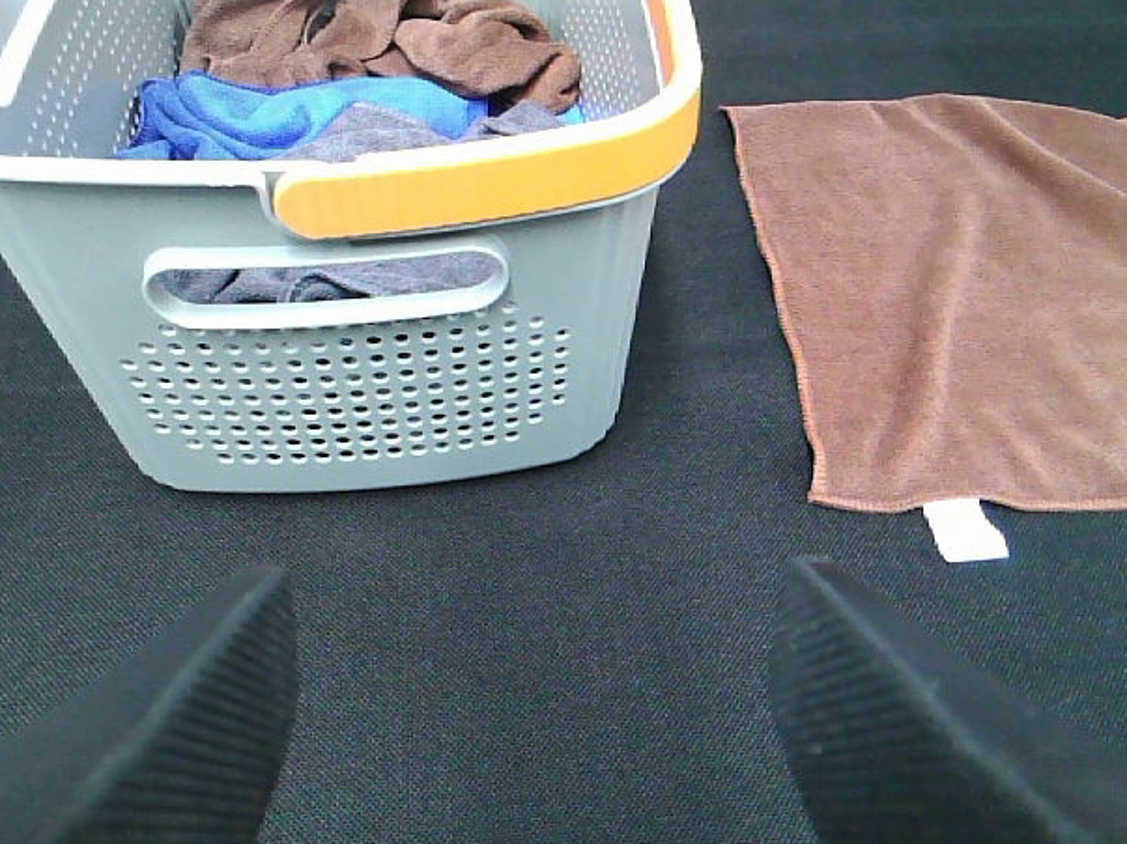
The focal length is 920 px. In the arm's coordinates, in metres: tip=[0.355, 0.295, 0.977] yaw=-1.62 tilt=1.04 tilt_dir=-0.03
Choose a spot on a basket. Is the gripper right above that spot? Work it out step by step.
Basket: pixel (387, 372)
Where the gripper would land: below the picture
Offset right in the picture ≈ -0.056 m
Offset up in the picture ≈ 0.169 m
Picture right, in the arm's axes = (cos(yaw), sin(yaw)) = (cos(-1.62), sin(-1.62)) = (-0.049, -0.999)
Picture up, in the arm's axes = (-sin(yaw), cos(yaw)) = (0.999, -0.049)
Move = offset right × picture right + offset up × picture up = -0.056 × (-0.049, -0.999) + 0.169 × (0.999, -0.049) = (0.172, 0.048) m
Goal = tip + move = (0.355, 0.295) + (0.172, 0.048) = (0.527, 0.343) m
Distance to move = √(0.172² + 0.048²) = 0.179 m
Lined up (within 0.02 m)? 0.179 ≥ 0.02, so no
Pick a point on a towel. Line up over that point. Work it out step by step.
Towel: pixel (965, 297)
Where the gripper would land: below the picture
Offset right in the picture ≈ 0.224 m
Offset up in the picture ≈ 0.290 m
Picture right, in the arm's axes = (cos(yaw), sin(yaw)) = (cos(-1.62), sin(-1.62)) = (-0.049, -0.999)
Picture up, in the arm's axes = (-sin(yaw), cos(yaw)) = (0.999, -0.049)
Move = offset right × picture right + offset up × picture up = 0.224 × (-0.049, -0.999) + 0.290 × (0.999, -0.049) = (0.279, -0.238) m
Goal = tip + move = (0.355, 0.295) + (0.279, -0.238) = (0.634, 0.057) m
Distance to move = √(0.279² + (-0.238)²) = 0.367 m
Already lined up (within 0.02 m)? 0.367 ≥ 0.02, so no
